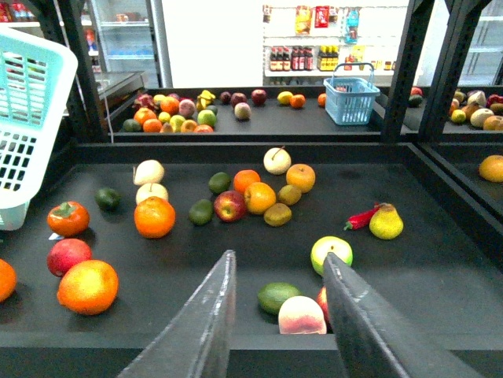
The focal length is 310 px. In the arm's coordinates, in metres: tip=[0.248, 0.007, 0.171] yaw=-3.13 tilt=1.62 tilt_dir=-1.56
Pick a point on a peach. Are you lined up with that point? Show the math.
Peach: at (300, 314)
Where the gripper would land if it went straight down: below the image
Gap right in the image ≈ 0.059 m
Gap up in the image ≈ 0.275 m
Image right, in the arm's axes = (cos(yaw), sin(yaw)) = (cos(-3.13), sin(-3.13)) = (-1.000, -0.012)
Image up, in the arm's axes = (-sin(yaw), cos(yaw)) = (0.012, -1.000)
Move = gap right × image right + gap up × image up = 0.059 × (-1.000, -0.012) + 0.275 × (0.012, -1.000) = (-0.056, -0.276) m
Goal = tip + move = (0.248, 0.007) + (-0.056, -0.276) = (0.192, -0.269) m
Length of the move = √((-0.056)² + (-0.276)²) = 0.282 m
Lined up (within 0.02 m)? 0.282 ≥ 0.02, so no
